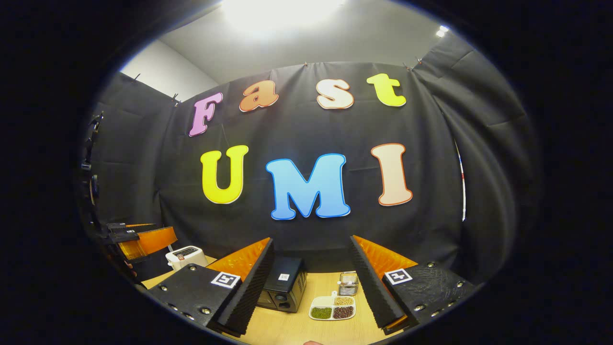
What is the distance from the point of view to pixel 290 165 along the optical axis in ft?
2.142

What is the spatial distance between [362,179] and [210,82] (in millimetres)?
2592

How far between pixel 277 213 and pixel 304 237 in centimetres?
17.1

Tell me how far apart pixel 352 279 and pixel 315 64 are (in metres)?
1.281

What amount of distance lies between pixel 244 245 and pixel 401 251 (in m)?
0.783

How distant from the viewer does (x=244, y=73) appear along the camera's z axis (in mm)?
1587

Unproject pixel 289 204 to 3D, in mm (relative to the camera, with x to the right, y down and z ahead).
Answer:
(-79, 139, 647)

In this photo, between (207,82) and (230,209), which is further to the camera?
(207,82)

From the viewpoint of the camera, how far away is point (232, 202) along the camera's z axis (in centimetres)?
67.1

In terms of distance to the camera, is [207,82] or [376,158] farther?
[207,82]

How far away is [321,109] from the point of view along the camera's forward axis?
662mm

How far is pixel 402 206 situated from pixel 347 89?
706mm

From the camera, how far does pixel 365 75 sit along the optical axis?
65.3cm

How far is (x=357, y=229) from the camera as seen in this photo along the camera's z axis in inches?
23.69

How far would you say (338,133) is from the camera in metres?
0.643

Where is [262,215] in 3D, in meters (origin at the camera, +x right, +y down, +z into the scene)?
(-0.205, 0.206, 0.654)

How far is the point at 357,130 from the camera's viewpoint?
634 mm

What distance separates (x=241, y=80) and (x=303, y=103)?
0.515 metres

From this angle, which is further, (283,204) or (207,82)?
(207,82)

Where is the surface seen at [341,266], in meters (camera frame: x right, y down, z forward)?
(0.160, 0.492, 0.600)

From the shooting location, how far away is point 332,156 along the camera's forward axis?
0.636m
